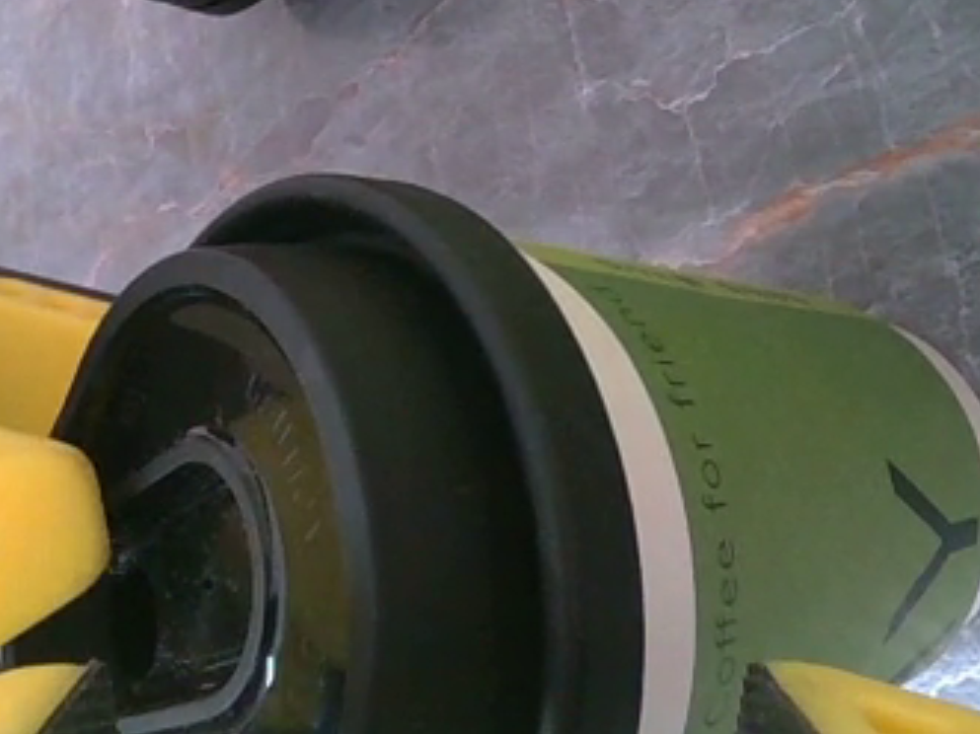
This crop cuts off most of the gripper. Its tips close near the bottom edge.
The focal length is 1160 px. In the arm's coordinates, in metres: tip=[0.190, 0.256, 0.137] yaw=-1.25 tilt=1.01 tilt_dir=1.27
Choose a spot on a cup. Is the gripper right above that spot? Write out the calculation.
Cup: at (765, 469)
Where the gripper would land: (509, 695)
Offset right in the image ≈ -0.003 m
Offset up in the image ≈ 0.016 m
Image right, in the arm's axes = (cos(yaw), sin(yaw)) = (cos(-1.25), sin(-1.25)) = (0.315, -0.949)
Image up, in the arm's axes = (-sin(yaw), cos(yaw)) = (0.949, 0.315)
Move = offset right × image right + offset up × image up = -0.003 × (0.315, -0.949) + 0.016 × (0.949, 0.315) = (0.014, 0.008) m
Target = tip + move = (0.190, 0.256) + (0.014, 0.008) = (0.204, 0.264) m
Distance to move = √(0.014² + 0.008²) = 0.016 m
Lined up (within 0.02 m)? 0.016 < 0.02, so yes
